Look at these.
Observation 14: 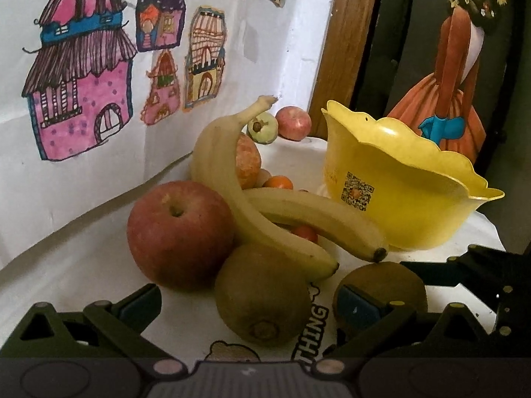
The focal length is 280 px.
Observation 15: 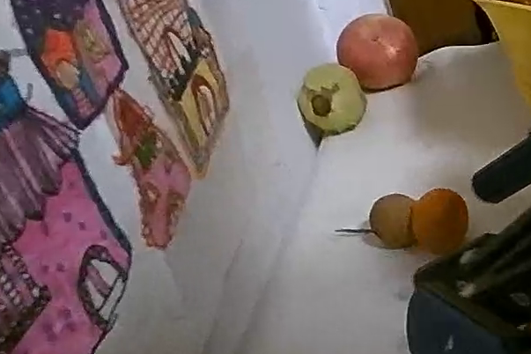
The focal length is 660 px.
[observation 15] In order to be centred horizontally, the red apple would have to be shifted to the left.
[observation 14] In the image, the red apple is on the left.
